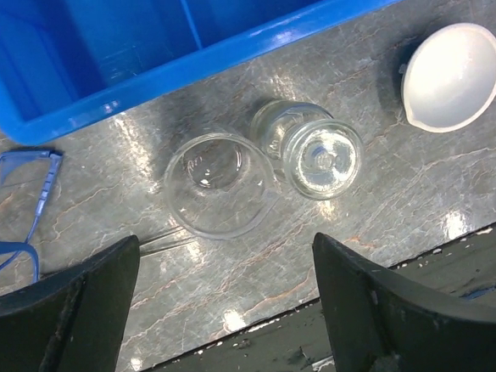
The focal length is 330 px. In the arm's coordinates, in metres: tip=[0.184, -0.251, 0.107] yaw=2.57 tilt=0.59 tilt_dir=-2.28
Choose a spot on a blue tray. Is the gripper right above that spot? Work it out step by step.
Blue tray: pixel (53, 65)
Spot straight below the gripper: (214, 188)
Offset right in the image ≈ -0.092 m
Offset up in the image ≈ 0.081 m
Image right, in the arm's axes = (cos(yaw), sin(yaw)) = (cos(2.57), sin(2.57)) = (-0.841, 0.541)
Image up, in the arm's axes = (-sin(yaw), cos(yaw)) = (-0.541, -0.841)
Move = offset right × image right + offset up × image up = -0.092 × (-0.841, 0.541) + 0.081 × (-0.541, -0.841) = (0.034, -0.118) m
Target = tip + move = (0.184, -0.251) + (0.034, -0.118) = (0.218, -0.369) m
Length of the move = √(0.034² + (-0.118)²) = 0.123 m
Lined up (within 0.02 m)? 0.123 ≥ 0.02, so no
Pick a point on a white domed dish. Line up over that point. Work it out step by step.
White domed dish: pixel (449, 78)
Spot straight below the gripper: (214, 188)
Offset right in the image ≈ 0.154 m
Offset up in the image ≈ 0.075 m
Image right, in the arm's axes = (cos(yaw), sin(yaw)) = (cos(2.57), sin(2.57)) = (-0.841, 0.541)
Image up, in the arm's axes = (-sin(yaw), cos(yaw)) = (-0.541, -0.841)
Move = offset right × image right + offset up × image up = 0.154 × (-0.841, 0.541) + 0.075 × (-0.541, -0.841) = (-0.170, 0.020) m
Target = tip + move = (0.184, -0.251) + (-0.170, 0.020) = (0.014, -0.231) m
Length of the move = √((-0.170)² + 0.020²) = 0.171 m
Lined up before moving (within 0.02 m)? 0.171 ≥ 0.02, so no
